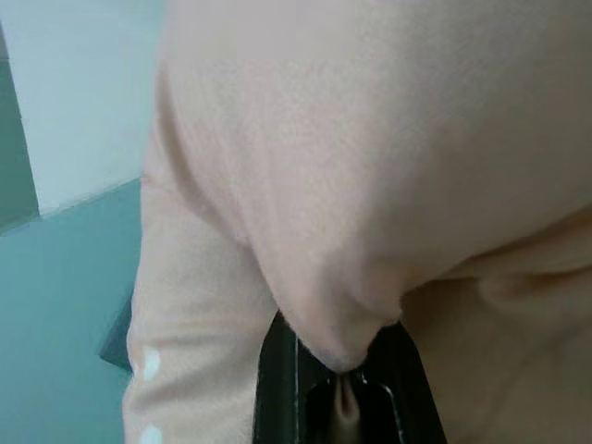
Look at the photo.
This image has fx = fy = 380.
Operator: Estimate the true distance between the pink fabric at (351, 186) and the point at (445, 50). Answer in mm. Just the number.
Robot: 24
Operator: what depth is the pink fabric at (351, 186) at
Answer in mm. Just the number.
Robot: 55
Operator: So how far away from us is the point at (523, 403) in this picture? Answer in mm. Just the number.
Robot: 91
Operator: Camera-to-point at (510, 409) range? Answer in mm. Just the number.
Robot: 91
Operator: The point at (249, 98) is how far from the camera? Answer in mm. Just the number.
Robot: 62
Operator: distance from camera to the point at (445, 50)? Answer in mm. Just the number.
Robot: 54
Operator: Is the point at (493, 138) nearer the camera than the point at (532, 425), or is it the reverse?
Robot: point at (493, 138)
